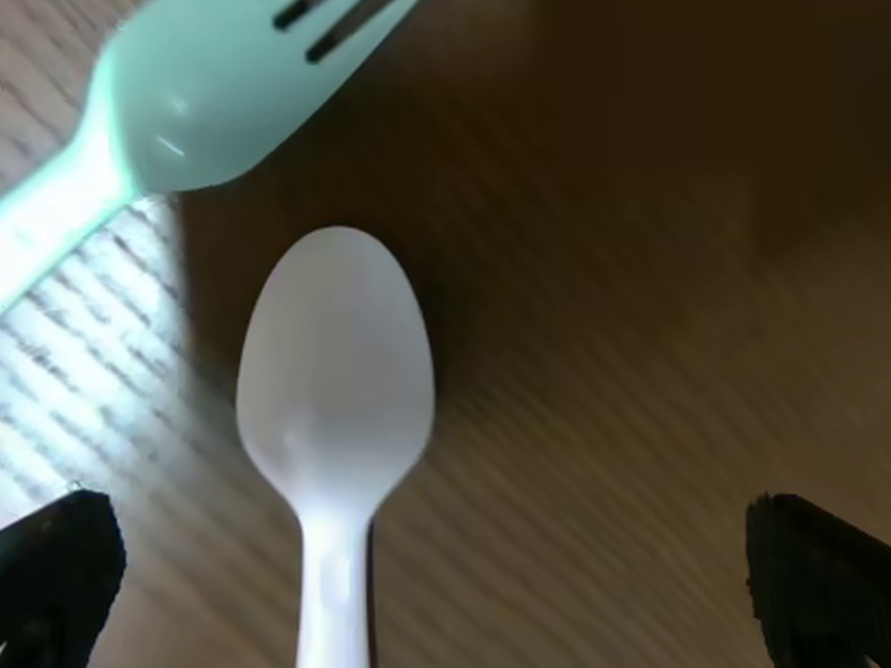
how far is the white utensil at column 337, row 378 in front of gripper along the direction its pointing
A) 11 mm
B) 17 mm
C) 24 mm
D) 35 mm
D

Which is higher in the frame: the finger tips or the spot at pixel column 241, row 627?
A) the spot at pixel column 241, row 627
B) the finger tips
B

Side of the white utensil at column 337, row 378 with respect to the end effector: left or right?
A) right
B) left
B

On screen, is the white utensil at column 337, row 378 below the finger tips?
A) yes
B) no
B

